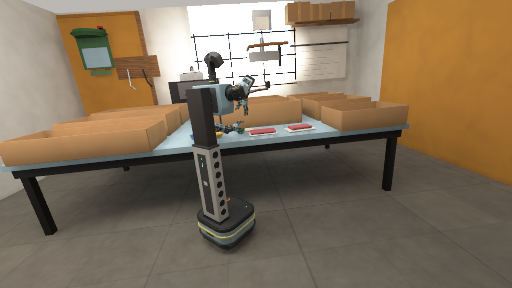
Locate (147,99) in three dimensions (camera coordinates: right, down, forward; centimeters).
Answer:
(-249.7, -102.4, 482.7)

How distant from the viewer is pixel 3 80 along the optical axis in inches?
126.77

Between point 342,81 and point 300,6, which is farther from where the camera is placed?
point 342,81

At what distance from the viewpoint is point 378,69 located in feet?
14.698

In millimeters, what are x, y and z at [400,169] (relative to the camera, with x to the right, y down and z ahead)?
(2028, 358, 2944)

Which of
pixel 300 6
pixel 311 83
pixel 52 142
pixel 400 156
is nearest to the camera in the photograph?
pixel 52 142

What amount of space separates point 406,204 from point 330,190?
0.759m

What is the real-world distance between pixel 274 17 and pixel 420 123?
140.99 inches

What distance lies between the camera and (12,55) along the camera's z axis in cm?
339.3

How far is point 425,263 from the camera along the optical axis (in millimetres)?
1510

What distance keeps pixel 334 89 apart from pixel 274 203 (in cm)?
408.3

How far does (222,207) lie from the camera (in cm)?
172.3

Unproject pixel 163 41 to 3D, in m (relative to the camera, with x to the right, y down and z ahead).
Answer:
(-2.066, -2.289, 4.685)

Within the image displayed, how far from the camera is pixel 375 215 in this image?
2053mm

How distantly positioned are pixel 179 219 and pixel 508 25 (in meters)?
4.065

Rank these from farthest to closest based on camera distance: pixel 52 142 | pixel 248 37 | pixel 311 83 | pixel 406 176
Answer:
pixel 311 83, pixel 248 37, pixel 406 176, pixel 52 142

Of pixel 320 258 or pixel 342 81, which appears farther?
pixel 342 81

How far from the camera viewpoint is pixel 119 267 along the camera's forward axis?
1693 mm

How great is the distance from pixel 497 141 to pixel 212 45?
4900 millimetres

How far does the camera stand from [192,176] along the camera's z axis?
3272mm

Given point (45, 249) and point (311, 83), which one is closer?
point (45, 249)

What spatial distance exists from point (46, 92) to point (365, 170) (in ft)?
18.823

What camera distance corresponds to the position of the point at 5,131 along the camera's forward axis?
3172 millimetres
